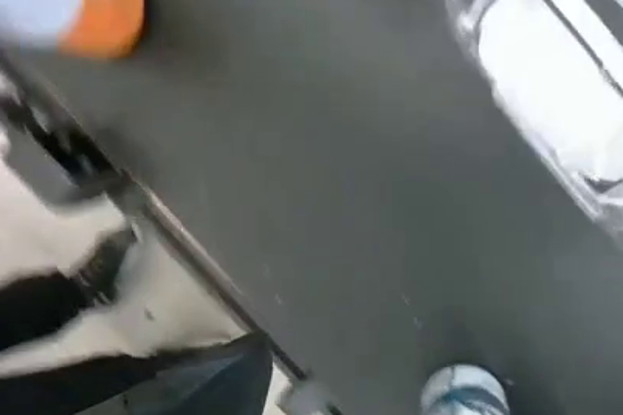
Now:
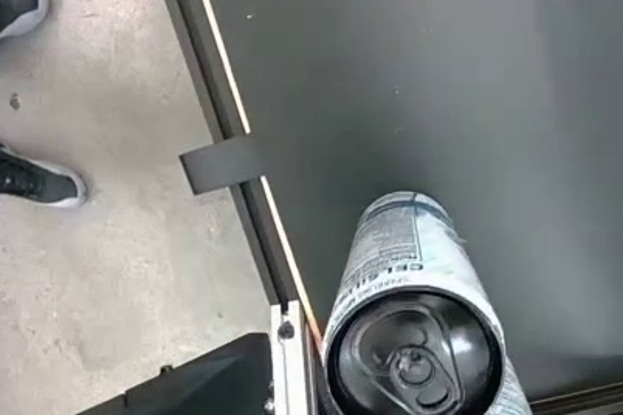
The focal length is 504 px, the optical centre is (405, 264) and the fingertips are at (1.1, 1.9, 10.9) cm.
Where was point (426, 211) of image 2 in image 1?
[462, 404]
